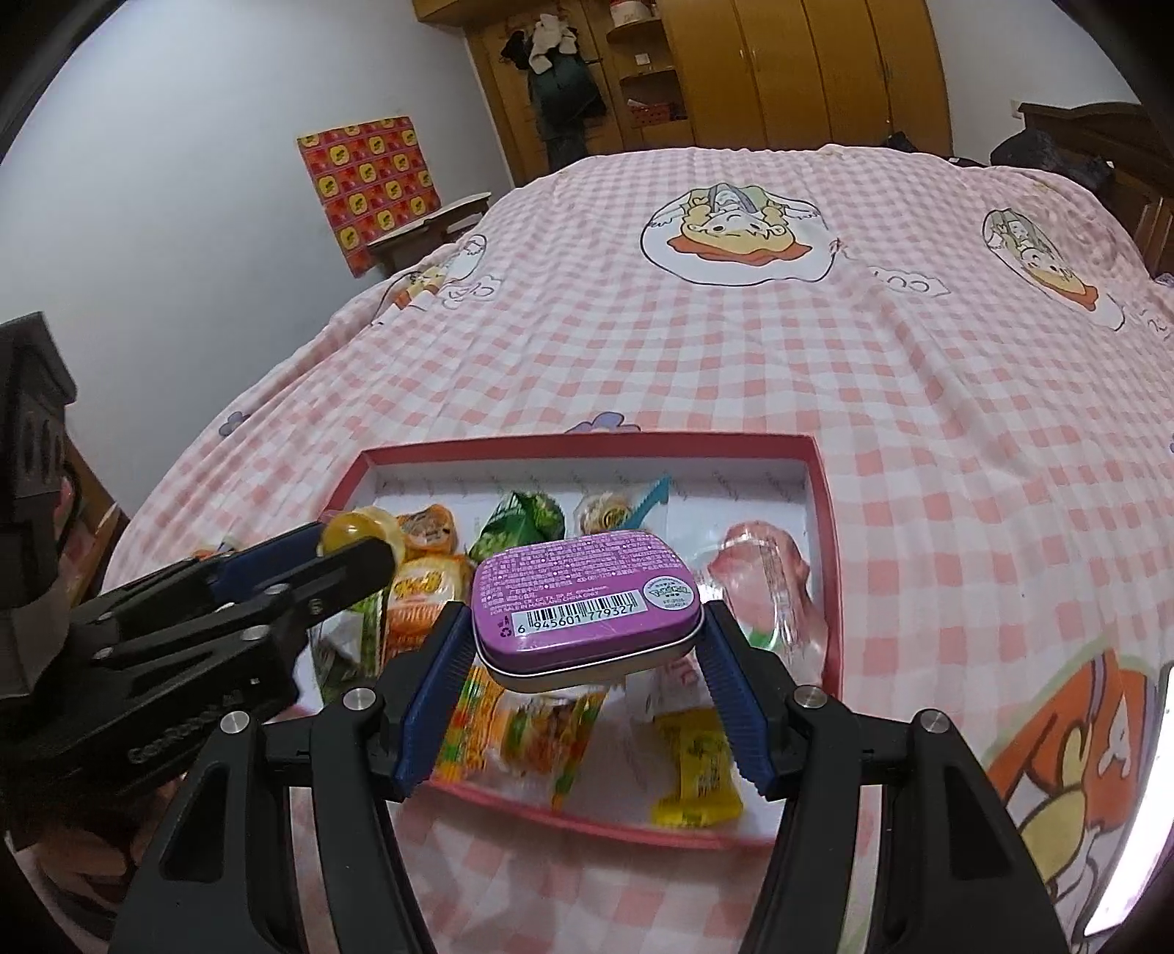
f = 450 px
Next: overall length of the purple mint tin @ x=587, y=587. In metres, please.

0.056 metres, roughly.

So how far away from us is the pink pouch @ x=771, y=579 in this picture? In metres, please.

About 0.153 metres from the camera.

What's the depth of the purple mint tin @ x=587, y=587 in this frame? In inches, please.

Estimated at 4.4 inches.

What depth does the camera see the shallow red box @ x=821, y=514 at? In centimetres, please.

Looks like 17.4 centimetres.

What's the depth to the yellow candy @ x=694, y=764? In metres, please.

It's 0.129 metres away.

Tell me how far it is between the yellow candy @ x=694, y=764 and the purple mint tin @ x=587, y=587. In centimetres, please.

My estimate is 7.8 centimetres.

